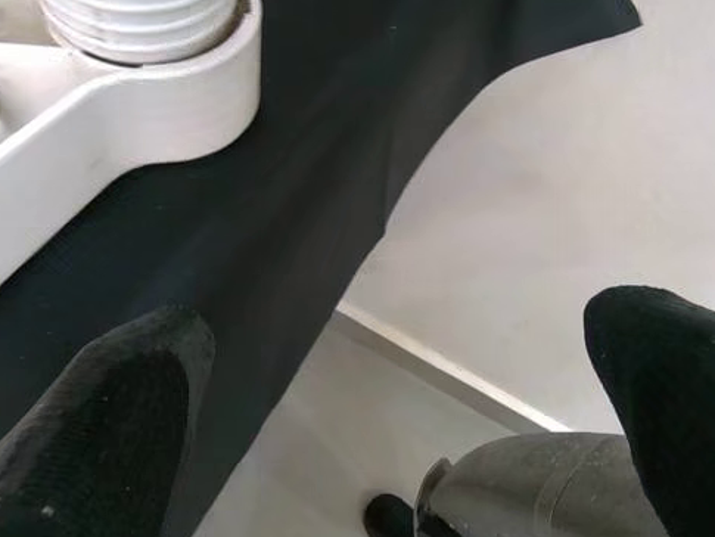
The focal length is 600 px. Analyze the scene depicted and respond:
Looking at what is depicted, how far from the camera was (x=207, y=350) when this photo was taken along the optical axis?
100mm

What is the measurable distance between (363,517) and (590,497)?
24.44 inches

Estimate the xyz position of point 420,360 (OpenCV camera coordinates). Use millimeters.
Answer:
(100, 143, 947)

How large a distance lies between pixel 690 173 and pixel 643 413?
18.96 inches

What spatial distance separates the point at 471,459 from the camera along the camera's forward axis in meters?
0.45

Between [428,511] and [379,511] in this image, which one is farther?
[379,511]

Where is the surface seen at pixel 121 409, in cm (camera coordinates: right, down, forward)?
(-2.8, 1.7, 7.2)

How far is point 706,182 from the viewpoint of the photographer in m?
0.49

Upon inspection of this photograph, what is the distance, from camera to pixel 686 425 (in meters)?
0.07

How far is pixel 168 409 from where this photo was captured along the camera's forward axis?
0.267 ft

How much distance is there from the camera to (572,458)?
347mm

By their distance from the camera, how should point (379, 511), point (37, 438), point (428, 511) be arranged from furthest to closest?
1. point (379, 511)
2. point (428, 511)
3. point (37, 438)

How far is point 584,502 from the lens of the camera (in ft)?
1.05

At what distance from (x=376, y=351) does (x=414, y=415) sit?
0.383 feet

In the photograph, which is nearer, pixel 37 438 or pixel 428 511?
pixel 37 438

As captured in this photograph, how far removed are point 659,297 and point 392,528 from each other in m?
0.84

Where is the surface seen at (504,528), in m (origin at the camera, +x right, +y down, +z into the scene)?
(0.095, 0.166, 0.391)

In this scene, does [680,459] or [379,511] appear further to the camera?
[379,511]

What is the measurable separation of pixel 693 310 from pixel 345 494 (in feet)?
2.85

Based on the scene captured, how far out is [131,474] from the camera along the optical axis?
0.07 meters

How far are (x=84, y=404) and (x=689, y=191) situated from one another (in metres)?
0.54

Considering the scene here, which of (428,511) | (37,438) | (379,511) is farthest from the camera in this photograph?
(379,511)

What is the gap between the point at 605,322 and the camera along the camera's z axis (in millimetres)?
96
